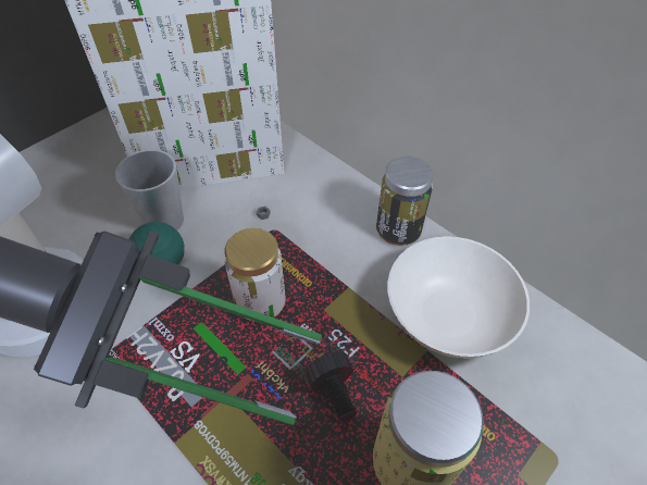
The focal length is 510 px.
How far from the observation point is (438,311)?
0.606 m

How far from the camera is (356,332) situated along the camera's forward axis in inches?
23.30

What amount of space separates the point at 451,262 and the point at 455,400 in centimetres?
24.9

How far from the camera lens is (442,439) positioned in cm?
38.6

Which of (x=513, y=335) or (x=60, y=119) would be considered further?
(x=60, y=119)

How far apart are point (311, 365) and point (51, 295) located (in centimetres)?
28.6

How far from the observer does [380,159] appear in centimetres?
206.9

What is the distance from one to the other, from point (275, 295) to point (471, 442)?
10.25 inches

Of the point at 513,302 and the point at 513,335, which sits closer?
the point at 513,335

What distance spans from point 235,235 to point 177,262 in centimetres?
11.8

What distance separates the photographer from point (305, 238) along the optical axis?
2.221ft

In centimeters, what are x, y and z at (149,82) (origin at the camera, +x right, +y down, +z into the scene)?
(-20.1, -18.5, 59.0)

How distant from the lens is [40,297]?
295 millimetres

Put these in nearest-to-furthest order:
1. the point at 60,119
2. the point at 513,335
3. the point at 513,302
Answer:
the point at 513,335, the point at 513,302, the point at 60,119

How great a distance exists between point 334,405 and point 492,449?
0.163 meters

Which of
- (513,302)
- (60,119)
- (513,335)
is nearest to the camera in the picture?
(513,335)

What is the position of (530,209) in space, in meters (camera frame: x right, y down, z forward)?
(0.768, -0.123, 1.908)

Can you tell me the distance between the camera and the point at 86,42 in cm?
54.0

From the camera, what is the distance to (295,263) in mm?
650

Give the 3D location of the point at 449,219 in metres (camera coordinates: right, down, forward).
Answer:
(0.462, -0.085, 1.877)

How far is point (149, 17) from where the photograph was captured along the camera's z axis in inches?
20.99

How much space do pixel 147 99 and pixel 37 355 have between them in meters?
0.316
